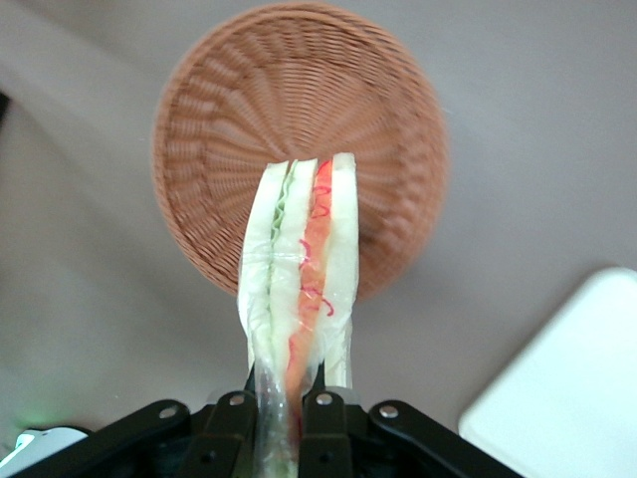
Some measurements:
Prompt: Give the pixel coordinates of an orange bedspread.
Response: not visible

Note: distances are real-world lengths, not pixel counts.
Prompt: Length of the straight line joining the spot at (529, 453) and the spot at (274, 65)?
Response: approximately 52.0 cm

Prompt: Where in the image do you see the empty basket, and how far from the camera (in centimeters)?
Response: (208, 149), 42.5 cm

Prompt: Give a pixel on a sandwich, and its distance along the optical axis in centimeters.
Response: (298, 269), 15.6 cm

